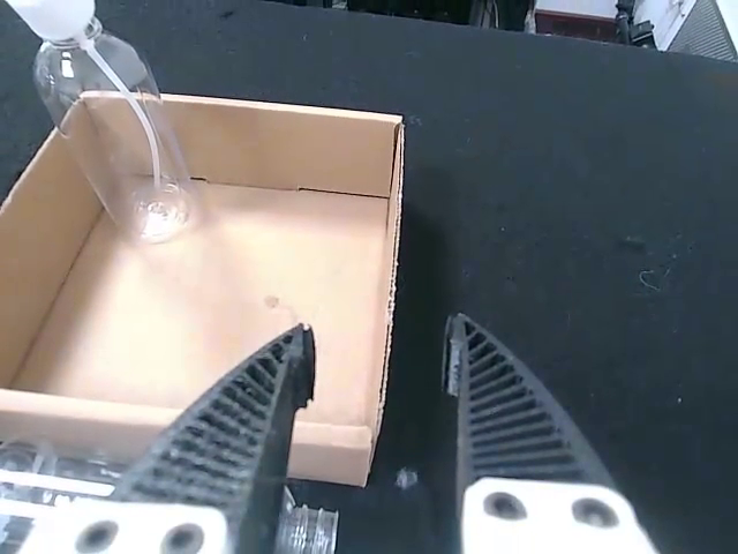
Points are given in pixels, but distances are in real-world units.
Now find how far point (401, 426) is from point (518, 171).
roughly 150 mm
closest to cam between point (213, 536) and point (188, 382)?
point (213, 536)
Compare the depth of point (268, 110) and point (518, 171). Which is farther?
point (518, 171)
which one closer to camera, point (361, 269) or point (401, 426)?
point (401, 426)
Camera distance of point (200, 178)?
roughly 260 mm
